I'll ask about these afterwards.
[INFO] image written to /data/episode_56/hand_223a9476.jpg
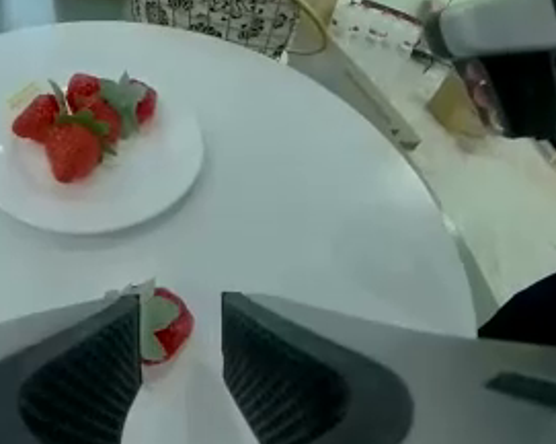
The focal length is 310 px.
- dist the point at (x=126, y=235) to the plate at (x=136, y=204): 1.8 cm
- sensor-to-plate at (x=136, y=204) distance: 16.0 cm
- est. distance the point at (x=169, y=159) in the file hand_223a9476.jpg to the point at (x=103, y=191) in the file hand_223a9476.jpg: 5.0 cm
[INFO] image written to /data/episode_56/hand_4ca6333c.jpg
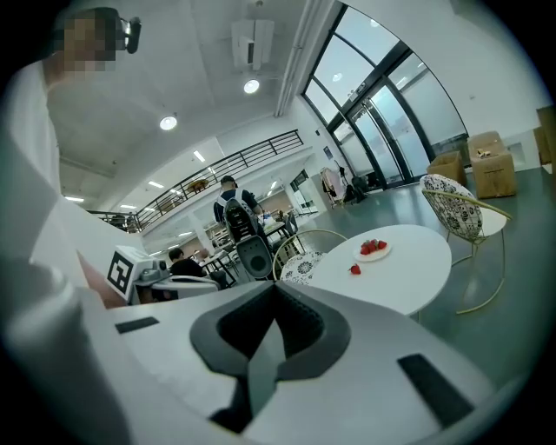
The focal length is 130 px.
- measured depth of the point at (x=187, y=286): 16.4 cm
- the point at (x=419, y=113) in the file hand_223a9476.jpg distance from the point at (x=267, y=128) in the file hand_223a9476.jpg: 310.7 cm
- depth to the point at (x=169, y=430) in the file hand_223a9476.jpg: 12.1 cm
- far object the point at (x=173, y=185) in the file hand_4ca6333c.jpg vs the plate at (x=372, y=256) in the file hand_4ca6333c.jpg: The point at (x=173, y=185) in the file hand_4ca6333c.jpg
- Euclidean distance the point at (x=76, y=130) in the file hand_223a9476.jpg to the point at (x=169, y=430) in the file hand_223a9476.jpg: 15.6 cm
